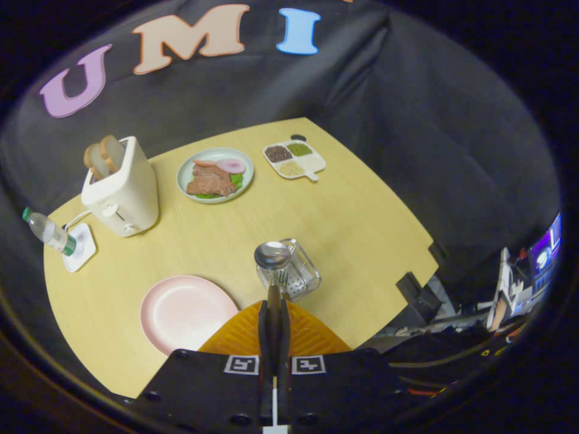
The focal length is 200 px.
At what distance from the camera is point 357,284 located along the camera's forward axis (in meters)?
0.388

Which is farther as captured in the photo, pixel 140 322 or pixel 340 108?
pixel 340 108

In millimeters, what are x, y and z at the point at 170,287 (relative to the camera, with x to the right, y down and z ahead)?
(-224, 152, 304)

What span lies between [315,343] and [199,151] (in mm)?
580

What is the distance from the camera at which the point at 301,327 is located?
0.097m

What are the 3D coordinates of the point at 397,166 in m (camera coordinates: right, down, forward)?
(0.507, -0.278, 0.803)

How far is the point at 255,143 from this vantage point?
0.599m

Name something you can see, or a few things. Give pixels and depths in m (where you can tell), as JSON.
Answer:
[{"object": "wire cutlery holder", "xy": [302, 278]}, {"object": "pink plate", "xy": [186, 313], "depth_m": 0.289}, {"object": "white coaster", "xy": [81, 246]}, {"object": "white toaster", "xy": [122, 190], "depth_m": 0.254}, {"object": "water bottle", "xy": [49, 232]}, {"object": "divided tray", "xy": [294, 160], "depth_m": 0.557}]

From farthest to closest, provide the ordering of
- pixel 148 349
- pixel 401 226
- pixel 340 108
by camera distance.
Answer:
1. pixel 340 108
2. pixel 401 226
3. pixel 148 349

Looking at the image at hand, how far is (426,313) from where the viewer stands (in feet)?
2.500

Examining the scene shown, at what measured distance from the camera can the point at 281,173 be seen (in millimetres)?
520

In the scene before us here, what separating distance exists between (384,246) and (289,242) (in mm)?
280

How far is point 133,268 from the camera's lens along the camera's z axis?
315mm

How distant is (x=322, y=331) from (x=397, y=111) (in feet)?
3.133

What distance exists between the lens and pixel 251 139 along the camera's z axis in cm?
60.8

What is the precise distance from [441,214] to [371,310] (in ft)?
1.764

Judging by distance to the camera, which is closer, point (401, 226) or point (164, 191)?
point (164, 191)

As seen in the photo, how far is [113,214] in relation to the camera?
254 millimetres
